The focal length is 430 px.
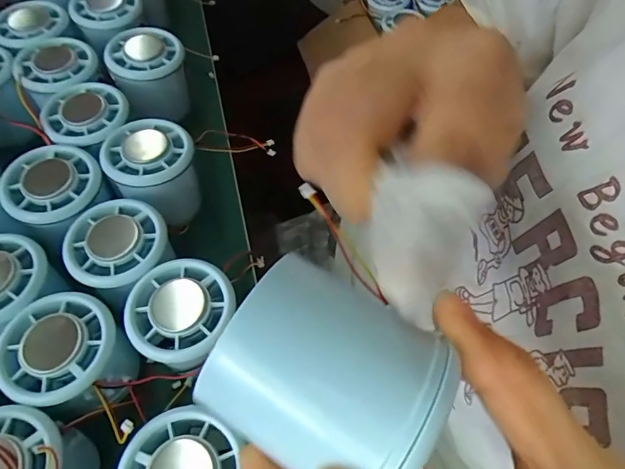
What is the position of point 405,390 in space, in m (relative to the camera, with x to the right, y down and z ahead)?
(0.022, 0.037, 0.103)

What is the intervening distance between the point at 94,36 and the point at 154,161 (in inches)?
6.28

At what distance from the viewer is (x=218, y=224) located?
1.099 ft

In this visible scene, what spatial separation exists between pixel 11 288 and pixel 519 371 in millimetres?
248

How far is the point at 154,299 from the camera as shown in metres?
0.230

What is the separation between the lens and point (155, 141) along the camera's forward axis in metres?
0.286

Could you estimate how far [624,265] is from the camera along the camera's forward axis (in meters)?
0.189

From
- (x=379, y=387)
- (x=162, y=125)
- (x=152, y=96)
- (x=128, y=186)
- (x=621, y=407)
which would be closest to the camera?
(x=379, y=387)

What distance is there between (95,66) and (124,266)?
0.178 metres

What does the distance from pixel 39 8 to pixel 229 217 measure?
0.774 feet

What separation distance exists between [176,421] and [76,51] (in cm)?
29.2

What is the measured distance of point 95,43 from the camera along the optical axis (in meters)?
0.357

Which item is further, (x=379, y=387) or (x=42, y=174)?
(x=42, y=174)

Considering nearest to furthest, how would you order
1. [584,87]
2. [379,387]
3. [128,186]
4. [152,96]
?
[379,387]
[584,87]
[128,186]
[152,96]

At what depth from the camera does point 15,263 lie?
0.801 ft

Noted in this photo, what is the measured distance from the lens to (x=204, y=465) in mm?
189

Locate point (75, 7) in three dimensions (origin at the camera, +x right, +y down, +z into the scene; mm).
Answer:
(-196, -188, 360)

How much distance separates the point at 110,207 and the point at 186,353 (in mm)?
106

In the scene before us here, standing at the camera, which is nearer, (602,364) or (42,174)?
(602,364)

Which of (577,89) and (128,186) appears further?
(128,186)

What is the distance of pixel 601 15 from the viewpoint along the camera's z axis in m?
0.208

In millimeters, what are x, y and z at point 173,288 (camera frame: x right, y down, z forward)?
(-75, 29, 234)

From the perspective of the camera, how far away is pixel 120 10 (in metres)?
0.361
